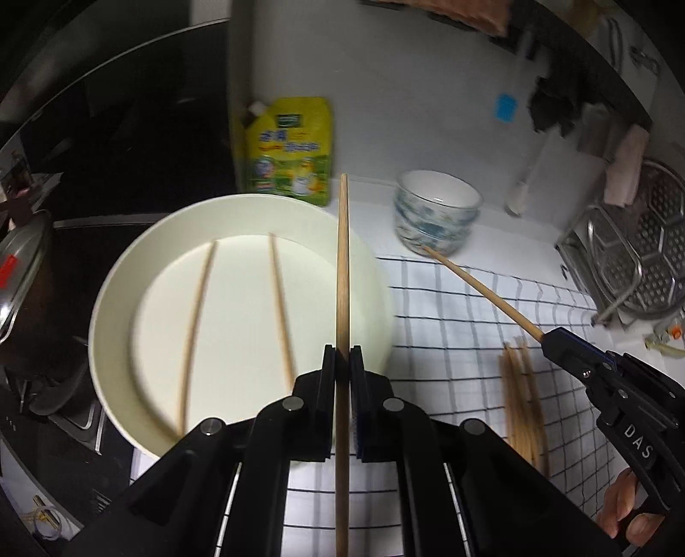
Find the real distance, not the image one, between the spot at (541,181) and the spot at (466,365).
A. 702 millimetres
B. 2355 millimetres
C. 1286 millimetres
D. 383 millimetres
D
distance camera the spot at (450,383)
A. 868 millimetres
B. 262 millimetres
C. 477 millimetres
B
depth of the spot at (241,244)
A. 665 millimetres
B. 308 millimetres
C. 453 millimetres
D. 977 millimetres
B
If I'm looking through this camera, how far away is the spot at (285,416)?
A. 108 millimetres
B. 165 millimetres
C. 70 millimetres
C
